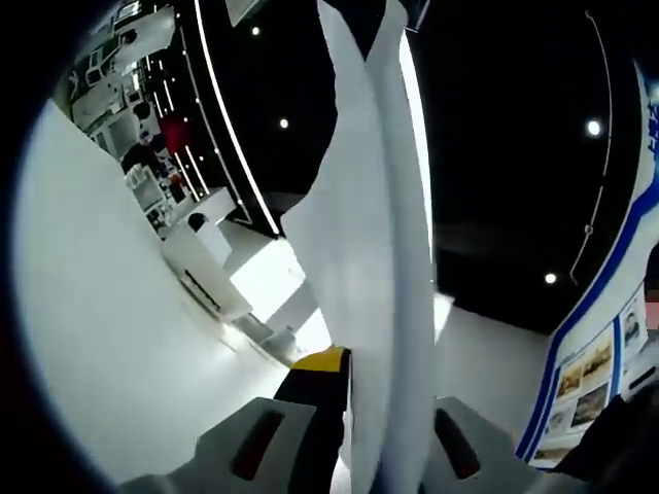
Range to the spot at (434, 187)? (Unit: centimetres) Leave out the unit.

221.2

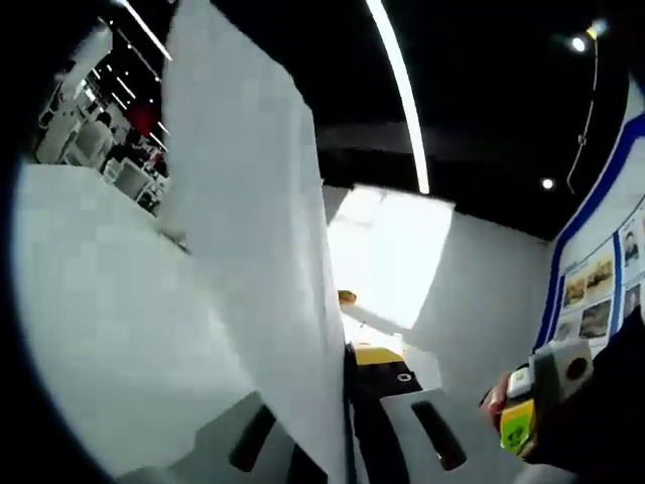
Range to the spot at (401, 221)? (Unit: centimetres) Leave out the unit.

285.7

